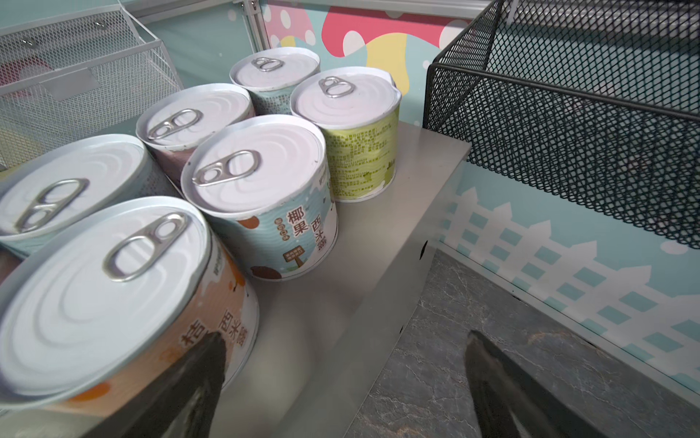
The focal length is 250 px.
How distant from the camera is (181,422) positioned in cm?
7.0

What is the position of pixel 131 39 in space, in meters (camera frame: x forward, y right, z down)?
(0.430, -0.375, -0.279)

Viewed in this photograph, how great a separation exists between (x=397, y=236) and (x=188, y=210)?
4.70 inches

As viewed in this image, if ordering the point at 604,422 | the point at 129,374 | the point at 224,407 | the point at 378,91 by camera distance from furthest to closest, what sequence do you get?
the point at 604,422 > the point at 378,91 > the point at 224,407 > the point at 129,374

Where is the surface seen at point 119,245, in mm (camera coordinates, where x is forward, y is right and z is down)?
(101, -92, 14)

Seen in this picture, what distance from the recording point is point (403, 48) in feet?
1.32

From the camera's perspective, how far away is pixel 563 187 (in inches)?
7.76

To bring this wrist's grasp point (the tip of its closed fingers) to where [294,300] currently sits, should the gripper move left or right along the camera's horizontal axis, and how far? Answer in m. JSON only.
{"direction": "left", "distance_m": 0.028}

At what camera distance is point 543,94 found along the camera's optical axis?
165 millimetres

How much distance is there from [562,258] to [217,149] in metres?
0.53

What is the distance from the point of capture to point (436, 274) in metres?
0.52

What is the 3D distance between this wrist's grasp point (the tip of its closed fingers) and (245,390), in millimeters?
60

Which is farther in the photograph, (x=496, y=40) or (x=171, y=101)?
(x=496, y=40)

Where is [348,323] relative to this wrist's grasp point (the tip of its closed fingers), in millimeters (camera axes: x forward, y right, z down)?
(38, 3, 7)

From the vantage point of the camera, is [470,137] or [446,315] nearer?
[470,137]

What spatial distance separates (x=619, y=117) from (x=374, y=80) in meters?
0.15

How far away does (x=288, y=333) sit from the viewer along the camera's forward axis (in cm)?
13.1

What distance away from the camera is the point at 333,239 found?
16.0 cm

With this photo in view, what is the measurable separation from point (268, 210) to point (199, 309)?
0.140 feet

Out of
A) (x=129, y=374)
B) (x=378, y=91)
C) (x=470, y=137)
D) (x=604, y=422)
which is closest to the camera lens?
(x=129, y=374)

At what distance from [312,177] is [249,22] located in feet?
2.11

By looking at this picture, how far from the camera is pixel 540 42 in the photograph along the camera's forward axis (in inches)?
10.48

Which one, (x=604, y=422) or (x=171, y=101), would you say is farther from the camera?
(x=604, y=422)

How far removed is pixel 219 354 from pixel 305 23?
1.937 ft

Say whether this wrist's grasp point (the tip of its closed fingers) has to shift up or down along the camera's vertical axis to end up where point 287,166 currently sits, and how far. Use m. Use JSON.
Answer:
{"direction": "up", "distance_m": 0.071}

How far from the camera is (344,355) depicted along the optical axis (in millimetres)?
152

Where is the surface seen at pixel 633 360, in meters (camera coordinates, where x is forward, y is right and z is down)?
(0.411, 0.484, 0.238)
